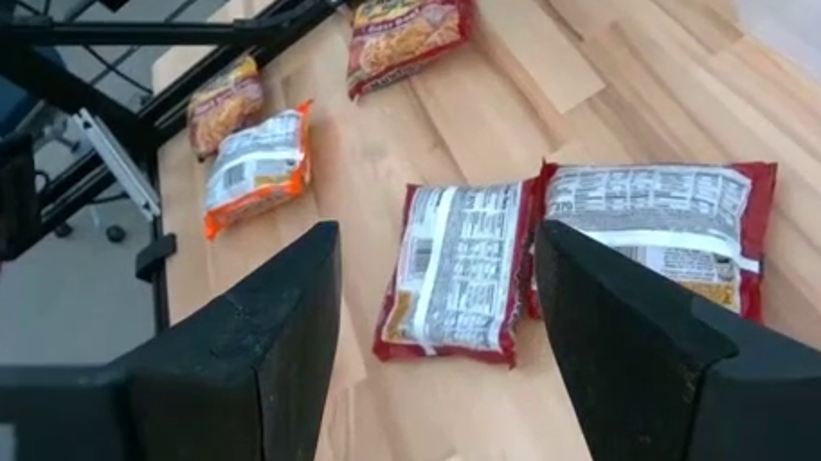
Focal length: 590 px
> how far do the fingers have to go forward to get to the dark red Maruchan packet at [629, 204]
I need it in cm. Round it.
24
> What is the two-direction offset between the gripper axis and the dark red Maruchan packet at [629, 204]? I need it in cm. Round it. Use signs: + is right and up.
(14, -11)
